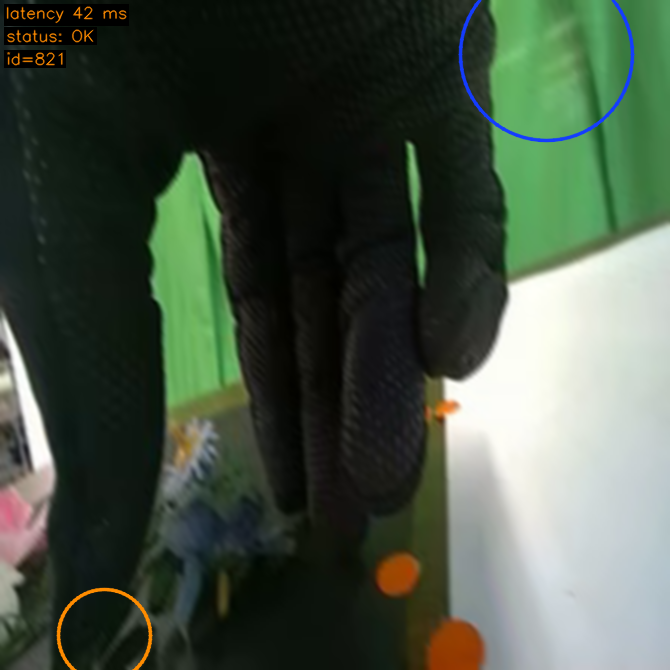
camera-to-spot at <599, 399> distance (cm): 13.7
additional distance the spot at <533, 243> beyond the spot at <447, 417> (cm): 92.0
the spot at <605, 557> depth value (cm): 8.6
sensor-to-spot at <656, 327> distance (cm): 16.5
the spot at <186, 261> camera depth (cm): 132.7
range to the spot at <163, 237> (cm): 134.3
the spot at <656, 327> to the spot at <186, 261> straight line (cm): 138.2
